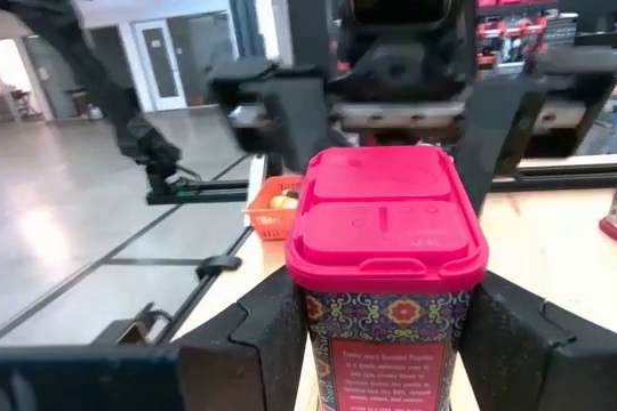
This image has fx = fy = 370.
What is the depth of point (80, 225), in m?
2.857
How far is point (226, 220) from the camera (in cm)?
270.3
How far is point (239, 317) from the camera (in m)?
0.067
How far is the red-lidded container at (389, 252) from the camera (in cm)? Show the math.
Actual size ~ 4.1 cm
Opposite edges: (293, 278), (481, 278)
Apparent size = 481 - 293 = 188 px
Distance from the camera = focal length * actual size / apparent size = 370 * 4.1 / 188 = 8.1 cm
